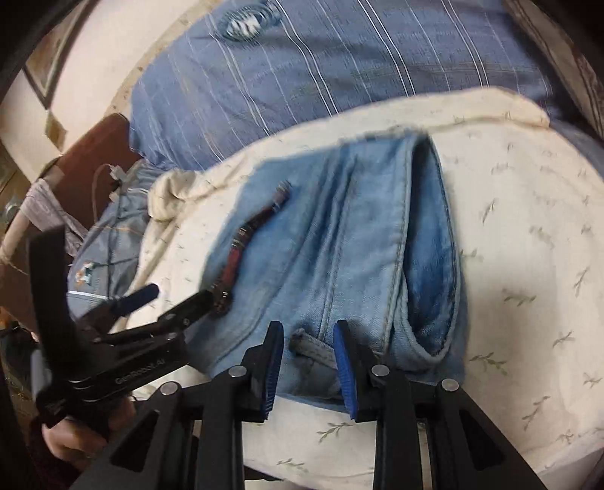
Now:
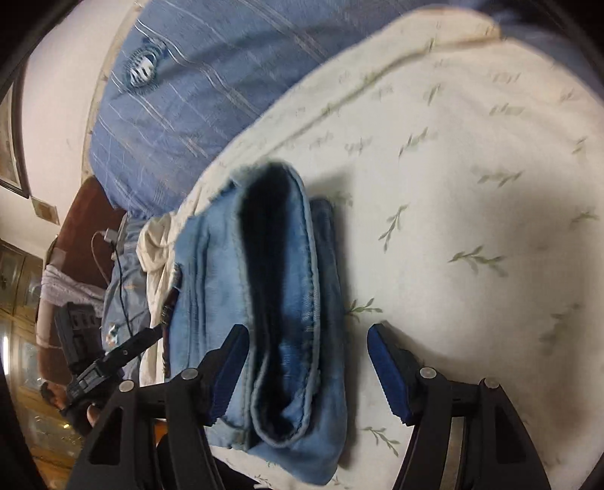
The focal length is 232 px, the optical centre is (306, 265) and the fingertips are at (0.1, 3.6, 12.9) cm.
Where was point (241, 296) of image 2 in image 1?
[399, 214]
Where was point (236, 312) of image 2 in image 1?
[389, 227]
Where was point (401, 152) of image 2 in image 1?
[492, 170]
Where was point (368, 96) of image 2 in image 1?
[459, 132]
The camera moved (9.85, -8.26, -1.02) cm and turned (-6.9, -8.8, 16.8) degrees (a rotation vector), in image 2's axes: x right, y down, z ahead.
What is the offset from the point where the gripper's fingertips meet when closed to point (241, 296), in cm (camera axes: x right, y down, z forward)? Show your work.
Same point in image 1: (399, 214)
Lens distortion: small
Corrected for the turn = (399, 214) rotated by (6.9, 8.8, -16.8) degrees = (422, 145)
Disparity in x = 422 − 241 = 181 px
Pixels from centre = 422 − 306 = 116 px
Depth = (focal length × move right − pixels from centre × move ahead) / disparity = (232 × 9.85 − 116 × (-1.02)) / 181 = (2285.2 − (-118.32)) / 181 = 2403.52 / 181 = 13.3 cm
Right of the camera ≈ -3.9 cm
Down from the camera ≈ 1.9 cm
Offset = (right, down, depth) − fingertips = (-3.9, 1.9, 13.3) − (0.1, 3.6, 12.9) = (-4.0, -1.7, 0.4) cm
Would the fingertips close on that exact spot? maybe
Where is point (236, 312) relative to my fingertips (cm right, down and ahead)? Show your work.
Same point in image 1: (389, 227)
Lens distortion: small
Corrected for the turn = (389, 227) rotated by (6.9, 8.8, -16.8) degrees = (414, 164)
Disparity in x = 414 − 236 = 178 px
Pixels from centre = 414 − 306 = 108 px
Depth = (focal length × move right − pixels from centre × move ahead) / disparity = (232 × 9.85 − 108 × (-1.02)) / 178 = (2285.2 − (-110.16)) / 178 = 2395.36 / 178 = 13.5 cm
Right of the camera ≈ -4.3 cm
Down from the camera ≈ 2.9 cm
Offset = (right, down, depth) − fingertips = (-4.3, 2.9, 13.5) − (0.1, 3.6, 12.9) = (-4.4, -0.7, 0.6) cm
Would the fingertips close on that exact spot? maybe
